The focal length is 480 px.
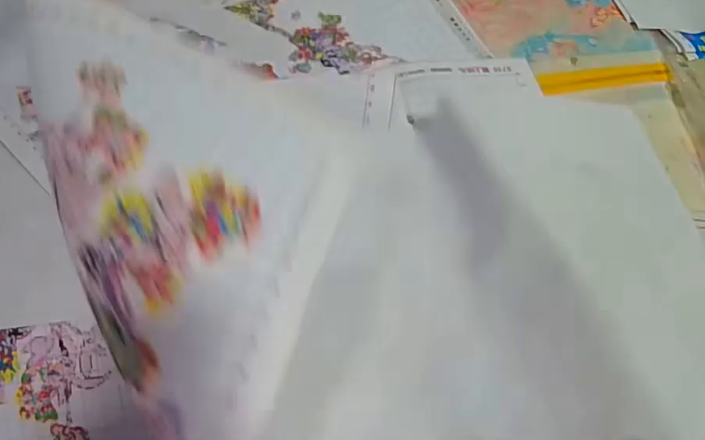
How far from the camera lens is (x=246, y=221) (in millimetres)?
367

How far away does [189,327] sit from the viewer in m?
0.325

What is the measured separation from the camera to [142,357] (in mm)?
316

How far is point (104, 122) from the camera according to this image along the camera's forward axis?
34.7cm

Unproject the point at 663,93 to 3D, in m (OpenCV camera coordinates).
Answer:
(0.535, -0.245, 0.702)

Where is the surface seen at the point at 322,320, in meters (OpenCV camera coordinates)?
(-0.031, 0.105, 0.495)

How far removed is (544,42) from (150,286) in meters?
0.729

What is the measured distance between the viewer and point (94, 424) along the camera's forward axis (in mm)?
447

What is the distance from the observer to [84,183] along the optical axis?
0.335 metres

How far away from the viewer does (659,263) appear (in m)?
0.397

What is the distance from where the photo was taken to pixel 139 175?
34.3 centimetres

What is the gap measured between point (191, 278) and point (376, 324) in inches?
8.46

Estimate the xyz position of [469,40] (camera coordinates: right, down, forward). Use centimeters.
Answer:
(18.4, -29.9, 73.4)

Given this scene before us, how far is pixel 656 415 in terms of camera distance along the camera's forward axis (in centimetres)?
31.1
